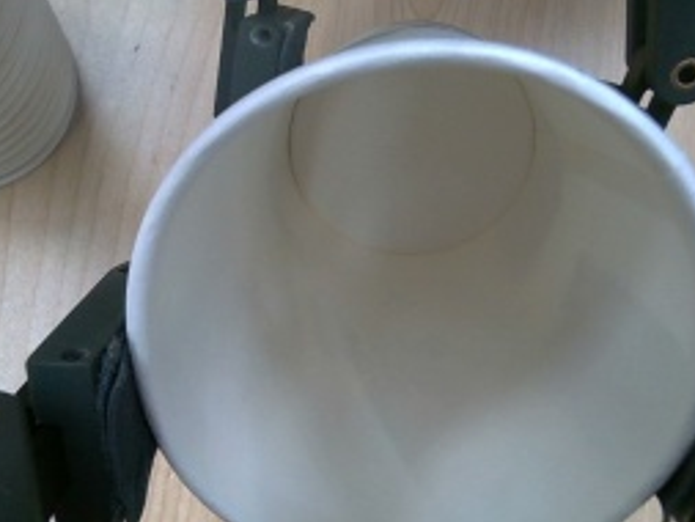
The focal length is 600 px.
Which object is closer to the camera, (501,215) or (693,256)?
(693,256)

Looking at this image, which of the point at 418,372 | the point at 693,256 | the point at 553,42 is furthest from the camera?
the point at 553,42

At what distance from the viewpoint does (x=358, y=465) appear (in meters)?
0.097

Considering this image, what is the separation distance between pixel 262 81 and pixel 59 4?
0.142 m

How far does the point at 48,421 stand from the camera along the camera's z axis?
0.068m

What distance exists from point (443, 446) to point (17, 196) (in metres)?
0.154

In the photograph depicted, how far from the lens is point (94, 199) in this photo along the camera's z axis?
0.613 ft

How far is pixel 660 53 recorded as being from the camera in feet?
0.269

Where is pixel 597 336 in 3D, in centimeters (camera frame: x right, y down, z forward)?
(3.8, 1.2, 9.2)

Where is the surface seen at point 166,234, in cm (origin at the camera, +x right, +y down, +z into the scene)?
(-2.2, -0.3, 7.2)

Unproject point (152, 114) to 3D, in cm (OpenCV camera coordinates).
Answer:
(-6.4, -4.8, 19.5)

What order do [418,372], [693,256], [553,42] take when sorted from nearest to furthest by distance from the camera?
[693,256] → [418,372] → [553,42]

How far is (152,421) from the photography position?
78mm

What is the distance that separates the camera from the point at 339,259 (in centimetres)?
13.4

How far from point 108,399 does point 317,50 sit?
16.6 cm

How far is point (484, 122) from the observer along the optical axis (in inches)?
4.25

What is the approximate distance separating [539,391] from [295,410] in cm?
4.0

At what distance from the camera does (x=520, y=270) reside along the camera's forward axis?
11.6 cm

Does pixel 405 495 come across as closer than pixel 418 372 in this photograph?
Yes

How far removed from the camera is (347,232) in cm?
13.8

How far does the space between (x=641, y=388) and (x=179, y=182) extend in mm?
67

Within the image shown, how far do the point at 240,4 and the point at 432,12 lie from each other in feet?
0.486
